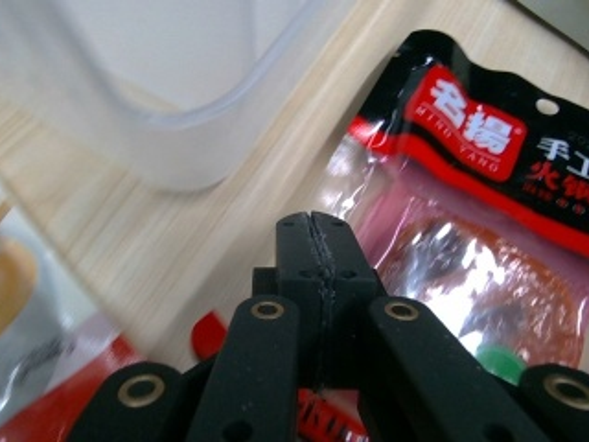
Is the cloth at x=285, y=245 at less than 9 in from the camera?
This photo doesn't show any cloth.
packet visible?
yes
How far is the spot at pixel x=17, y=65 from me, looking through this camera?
roughly 5.7 in
